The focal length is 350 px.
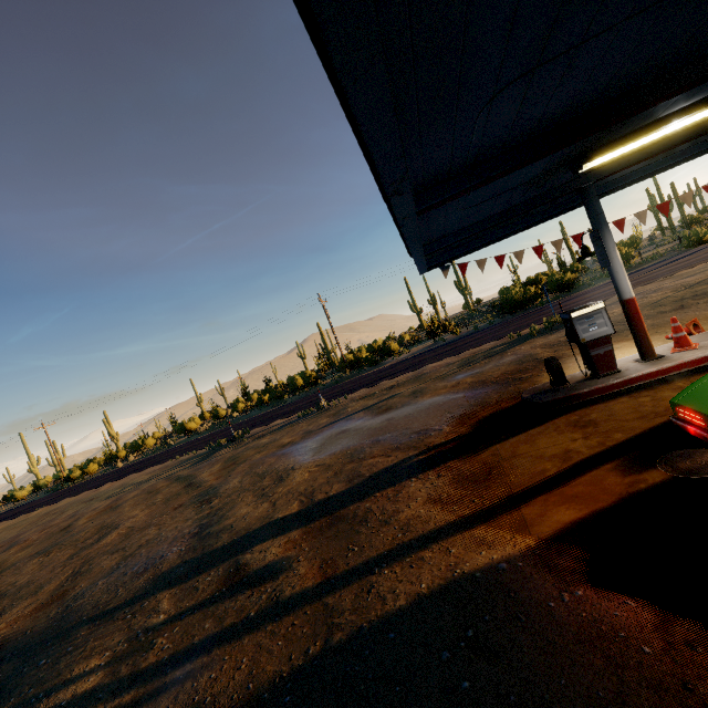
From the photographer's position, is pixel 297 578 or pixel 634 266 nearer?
pixel 297 578

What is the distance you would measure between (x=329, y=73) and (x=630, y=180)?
10124mm

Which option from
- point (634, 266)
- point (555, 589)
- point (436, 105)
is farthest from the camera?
point (634, 266)

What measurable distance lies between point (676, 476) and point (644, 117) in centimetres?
500

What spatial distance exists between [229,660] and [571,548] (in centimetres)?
394

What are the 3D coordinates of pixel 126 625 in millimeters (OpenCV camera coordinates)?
(-3607, 4309, 5617)

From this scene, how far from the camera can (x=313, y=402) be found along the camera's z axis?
23641 mm

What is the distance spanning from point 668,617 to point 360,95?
4.17 meters

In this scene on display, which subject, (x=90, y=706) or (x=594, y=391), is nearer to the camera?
(x=90, y=706)

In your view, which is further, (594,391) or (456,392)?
(456,392)

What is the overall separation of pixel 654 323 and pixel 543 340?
12.4 feet

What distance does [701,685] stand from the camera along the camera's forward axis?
223 centimetres

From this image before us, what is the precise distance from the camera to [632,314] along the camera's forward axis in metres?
7.41

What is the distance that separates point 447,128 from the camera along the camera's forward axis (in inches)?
129

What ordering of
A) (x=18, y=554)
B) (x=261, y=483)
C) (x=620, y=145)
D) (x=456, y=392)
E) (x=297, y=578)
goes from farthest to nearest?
(x=18, y=554)
(x=456, y=392)
(x=261, y=483)
(x=620, y=145)
(x=297, y=578)

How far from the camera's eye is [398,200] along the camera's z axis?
3.74 meters

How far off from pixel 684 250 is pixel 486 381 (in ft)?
79.4

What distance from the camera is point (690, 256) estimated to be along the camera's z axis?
19719 millimetres

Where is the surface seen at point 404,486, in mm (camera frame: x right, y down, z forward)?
(928, 2436, 6523)

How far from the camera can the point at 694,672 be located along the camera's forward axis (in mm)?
2316

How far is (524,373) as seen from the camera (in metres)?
10.7

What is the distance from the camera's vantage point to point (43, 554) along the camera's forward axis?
12758mm

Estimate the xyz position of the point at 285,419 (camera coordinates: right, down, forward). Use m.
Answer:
(-4.04, 3.91, 21.03)
